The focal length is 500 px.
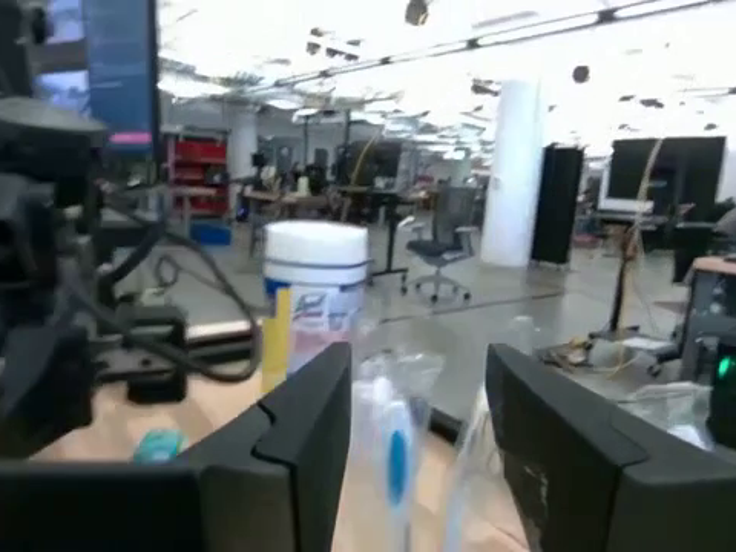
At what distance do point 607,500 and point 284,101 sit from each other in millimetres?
6578

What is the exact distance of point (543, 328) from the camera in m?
4.120

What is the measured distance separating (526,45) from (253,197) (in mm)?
3727

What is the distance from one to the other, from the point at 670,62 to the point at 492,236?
260.1cm

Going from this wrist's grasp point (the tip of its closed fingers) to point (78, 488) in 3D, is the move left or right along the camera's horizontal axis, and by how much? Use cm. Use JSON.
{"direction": "left", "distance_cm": 3.2}

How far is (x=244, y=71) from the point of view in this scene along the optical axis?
6120mm

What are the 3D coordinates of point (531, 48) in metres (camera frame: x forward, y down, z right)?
(5.713, -2.630, 1.887)

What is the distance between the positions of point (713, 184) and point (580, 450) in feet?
12.664

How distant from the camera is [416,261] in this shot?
601.8cm

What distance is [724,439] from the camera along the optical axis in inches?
98.24

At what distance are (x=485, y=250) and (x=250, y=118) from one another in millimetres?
3295

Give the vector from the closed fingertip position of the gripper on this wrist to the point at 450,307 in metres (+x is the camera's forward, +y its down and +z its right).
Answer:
(4.636, 0.280, 0.771)

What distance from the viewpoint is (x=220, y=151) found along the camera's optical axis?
622.0 centimetres

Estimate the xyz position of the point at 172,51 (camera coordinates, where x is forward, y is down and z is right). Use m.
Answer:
(5.991, -2.702, -2.350)

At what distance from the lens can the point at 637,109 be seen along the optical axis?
18.027ft

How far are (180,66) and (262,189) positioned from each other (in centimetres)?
173.9

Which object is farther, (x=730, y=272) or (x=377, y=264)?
(x=377, y=264)

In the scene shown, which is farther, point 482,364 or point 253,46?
point 253,46

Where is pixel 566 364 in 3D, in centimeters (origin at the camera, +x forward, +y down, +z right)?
(343.1, 61.1, 137.8)

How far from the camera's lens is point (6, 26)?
39.1 cm

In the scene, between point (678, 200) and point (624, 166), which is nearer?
point (678, 200)

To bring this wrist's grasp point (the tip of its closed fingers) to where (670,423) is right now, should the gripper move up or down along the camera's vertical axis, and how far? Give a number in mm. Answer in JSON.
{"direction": "down", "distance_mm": 38}

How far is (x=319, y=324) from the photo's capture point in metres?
0.500

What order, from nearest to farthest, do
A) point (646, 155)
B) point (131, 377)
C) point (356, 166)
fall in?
point (131, 377), point (646, 155), point (356, 166)

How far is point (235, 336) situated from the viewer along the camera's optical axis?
0.756m

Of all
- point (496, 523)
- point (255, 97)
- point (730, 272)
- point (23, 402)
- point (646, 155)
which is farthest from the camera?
point (255, 97)

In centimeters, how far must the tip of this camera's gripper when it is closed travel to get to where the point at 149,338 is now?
19.7
